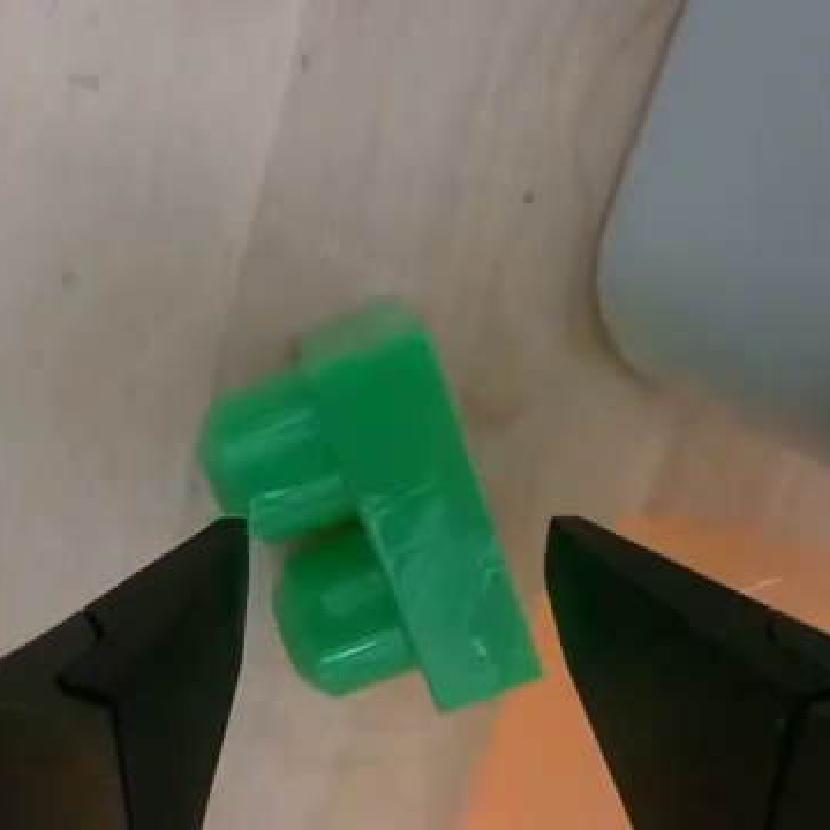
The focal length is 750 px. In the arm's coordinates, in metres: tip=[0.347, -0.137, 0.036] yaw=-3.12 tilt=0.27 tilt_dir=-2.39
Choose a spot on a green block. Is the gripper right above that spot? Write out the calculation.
Green block: at (379, 519)
Spot straight below the gripper: (386, 535)
Error right in the picture: about -0.001 m
Error up in the picture: about 0.002 m
Picture right, in the arm's axes = (cos(yaw), sin(yaw)) = (cos(-3.12), sin(-3.12)) = (-1.000, -0.022)
Picture up, in the arm's axes = (-sin(yaw), cos(yaw)) = (0.022, -1.000)
Move = error right * picture right + error up * picture up = -0.001 * (-1.000, -0.022) + 0.002 * (0.022, -1.000) = (0.001, -0.002) m
Goal = tip + move = (0.347, -0.137) + (0.001, -0.002) = (0.348, -0.139) m
Length of the move = sqrt(0.001^2 + (-0.002)^2) = 0.002 m
Lined up (within 0.02 m)? 0.002 < 0.02, so yes
